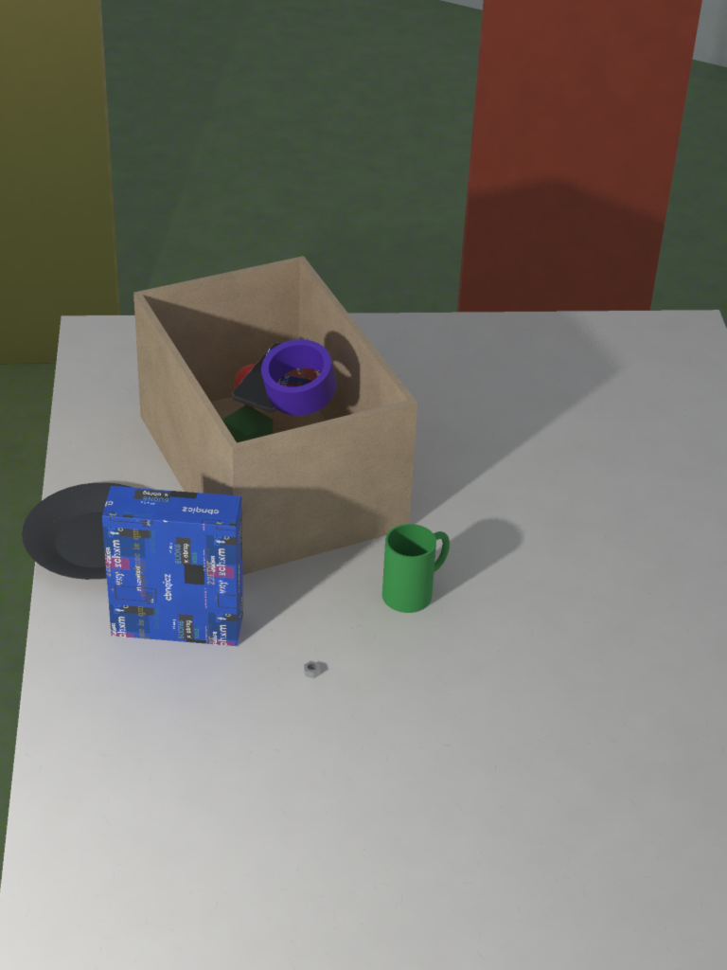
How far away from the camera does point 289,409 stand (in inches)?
95.00

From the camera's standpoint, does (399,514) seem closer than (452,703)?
No

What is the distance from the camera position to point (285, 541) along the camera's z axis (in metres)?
2.383

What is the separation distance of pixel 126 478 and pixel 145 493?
0.347 m

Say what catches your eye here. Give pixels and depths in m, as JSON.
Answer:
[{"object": "nut", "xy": [311, 666], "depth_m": 2.255}, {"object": "mug", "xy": [411, 566], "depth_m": 2.291}]

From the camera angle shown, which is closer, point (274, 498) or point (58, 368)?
point (274, 498)

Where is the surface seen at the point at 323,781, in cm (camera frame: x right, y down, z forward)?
(-4.8, 35.2, 211.7)

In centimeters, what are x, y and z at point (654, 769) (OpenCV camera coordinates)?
(35.2, 34.4, 215.0)

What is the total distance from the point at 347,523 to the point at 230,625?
0.248 meters

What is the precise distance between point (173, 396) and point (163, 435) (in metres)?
0.119

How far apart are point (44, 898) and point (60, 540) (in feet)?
1.945

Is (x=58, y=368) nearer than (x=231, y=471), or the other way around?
(x=231, y=471)

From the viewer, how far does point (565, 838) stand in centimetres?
206.4

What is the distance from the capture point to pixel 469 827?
2.071 metres

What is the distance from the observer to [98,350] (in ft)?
9.087

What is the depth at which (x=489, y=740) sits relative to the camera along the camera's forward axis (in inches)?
85.69

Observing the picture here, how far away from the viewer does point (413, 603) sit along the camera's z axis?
2334 mm

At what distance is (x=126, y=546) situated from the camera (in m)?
2.187
